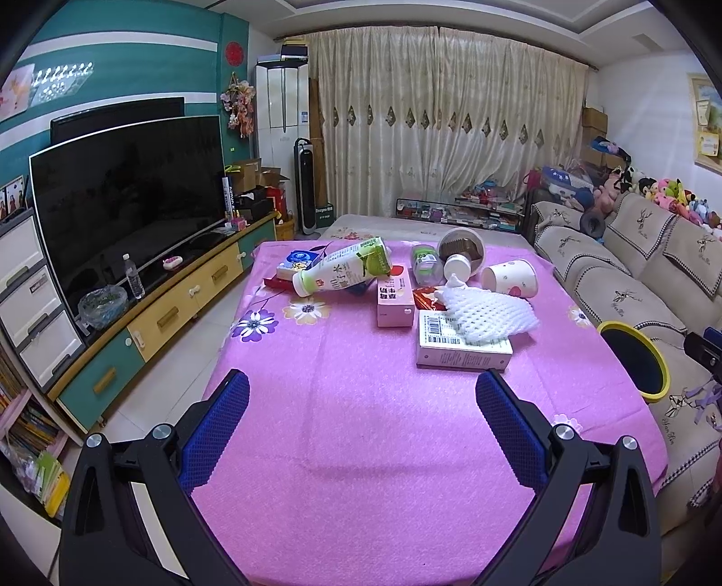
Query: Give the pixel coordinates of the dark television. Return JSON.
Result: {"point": [131, 199]}
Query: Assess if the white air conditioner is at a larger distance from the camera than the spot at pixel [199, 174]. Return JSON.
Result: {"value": true}
